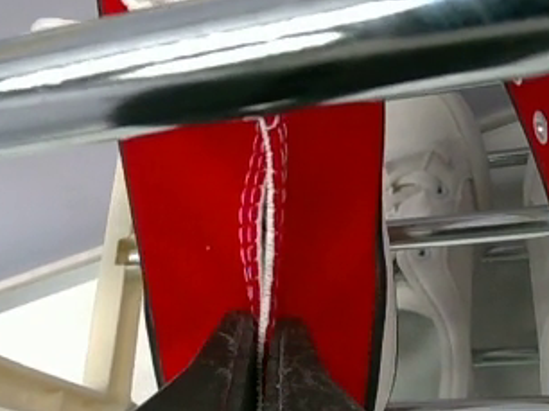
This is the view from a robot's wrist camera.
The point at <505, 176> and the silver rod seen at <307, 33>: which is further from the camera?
point at <505, 176>
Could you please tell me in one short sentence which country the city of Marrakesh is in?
Marrakesh is in Morocco.
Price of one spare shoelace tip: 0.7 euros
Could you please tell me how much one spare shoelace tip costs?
0.7 euros
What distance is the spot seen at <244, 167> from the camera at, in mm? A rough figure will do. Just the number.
139
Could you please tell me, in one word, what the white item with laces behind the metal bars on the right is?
Shoe
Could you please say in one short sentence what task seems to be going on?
The gripper seems to be reaching for or handling a red item at a rack.
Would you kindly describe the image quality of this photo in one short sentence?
The image is somewhat soft and low in detail, with bright reflections on the metal.
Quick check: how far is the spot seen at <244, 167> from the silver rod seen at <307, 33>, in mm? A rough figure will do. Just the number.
87
